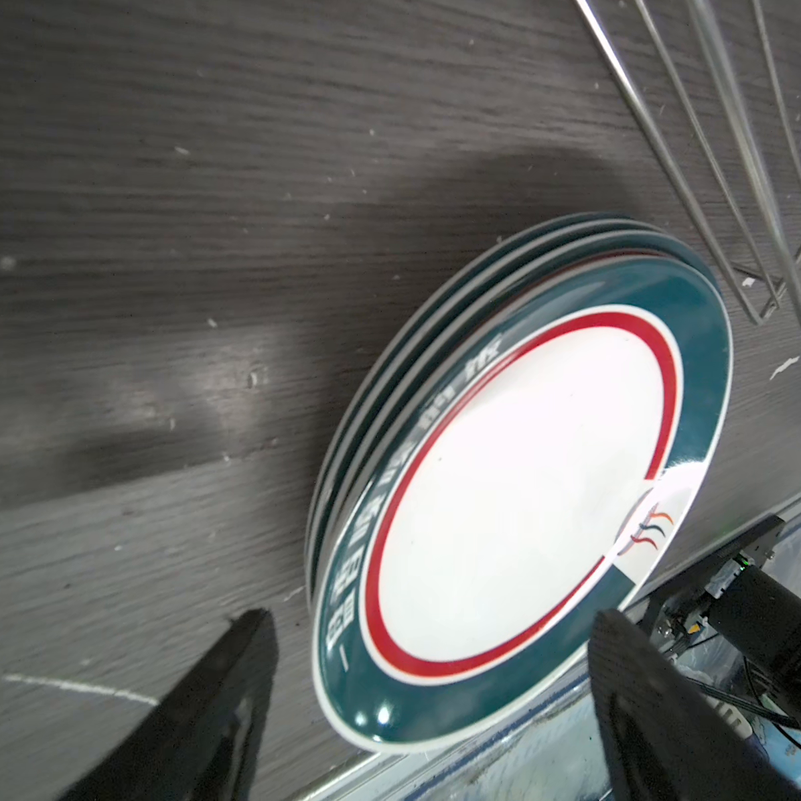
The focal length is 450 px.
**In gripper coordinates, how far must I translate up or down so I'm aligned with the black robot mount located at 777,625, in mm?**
The gripper's vertical error to the black robot mount located at 777,625, expressed in its own frame, is 232 millimetres down.

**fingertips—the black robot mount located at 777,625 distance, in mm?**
The black robot mount located at 777,625 is 401 millimetres away.

